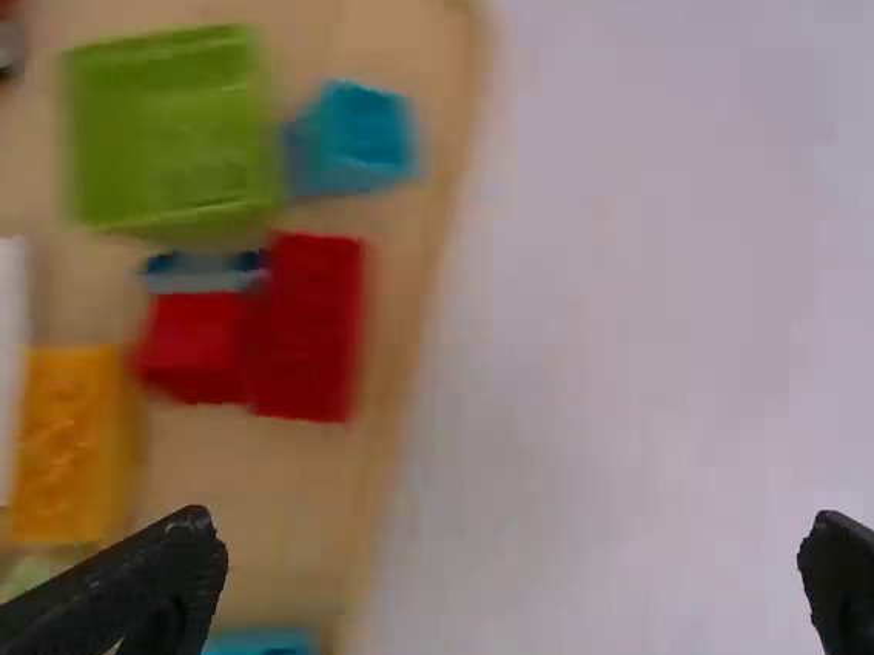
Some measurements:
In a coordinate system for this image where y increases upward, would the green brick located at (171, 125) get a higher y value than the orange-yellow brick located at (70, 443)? yes
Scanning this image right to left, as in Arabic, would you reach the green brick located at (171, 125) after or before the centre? after
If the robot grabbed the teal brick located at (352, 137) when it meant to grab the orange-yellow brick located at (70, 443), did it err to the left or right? right
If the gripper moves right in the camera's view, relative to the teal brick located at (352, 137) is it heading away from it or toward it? away from it
